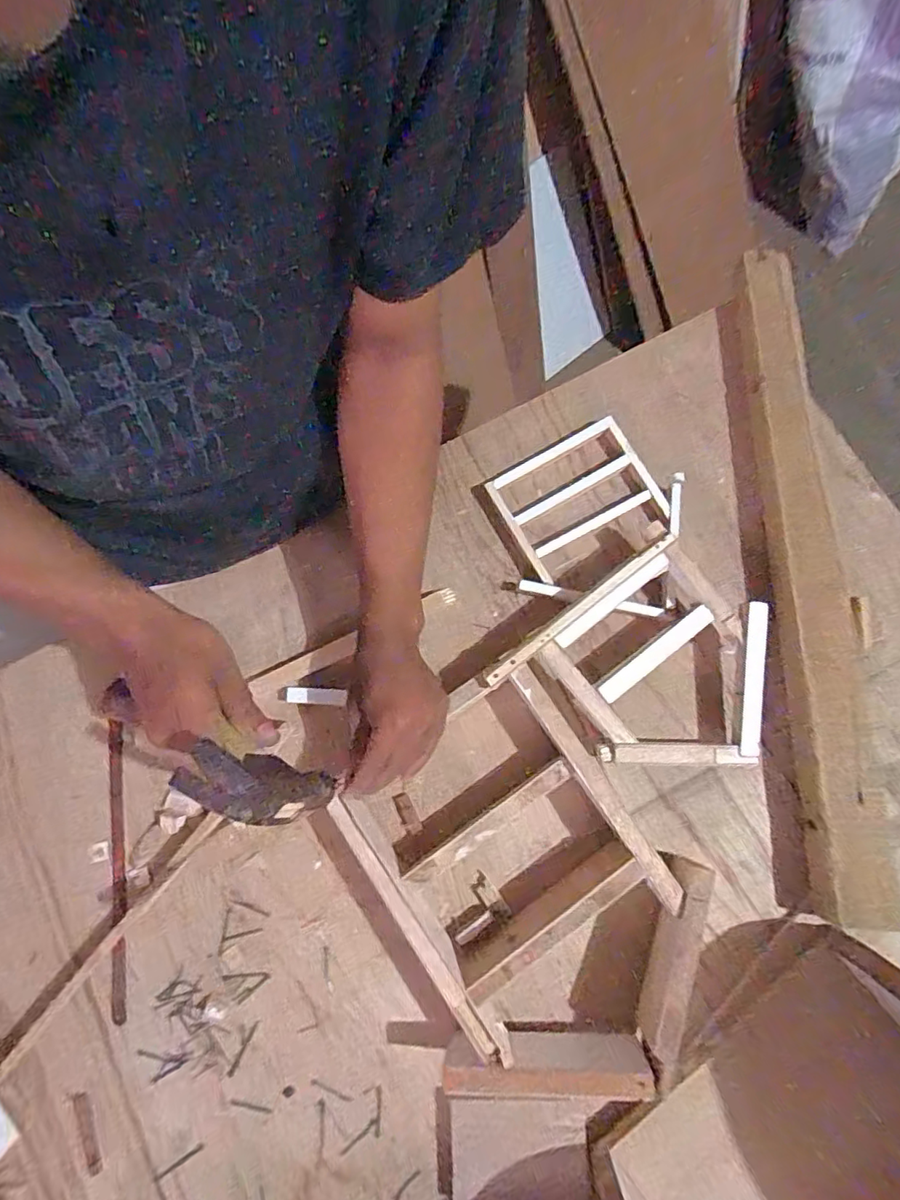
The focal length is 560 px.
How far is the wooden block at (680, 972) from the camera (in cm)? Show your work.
Edge pixels: (693, 860), (657, 1064)
Actual size ≈ 17.4 cm
Apparent size = √((693 − 657)² + (1064 − 860)²) = 207 px
Depth = focal length × actual size ÷ apparent size = 560 × 17.4 ÷ 207 = 47.1 cm
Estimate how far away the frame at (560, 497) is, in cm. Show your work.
Edge pixels: (510, 552), (651, 475)
Actual size ≈ 17.2 cm
Apparent size = √((651 − 510)² + (552 − 475)²) = 161 px
Depth = focal length × actual size ÷ apparent size = 560 × 17.2 ÷ 161 = 59.8 cm
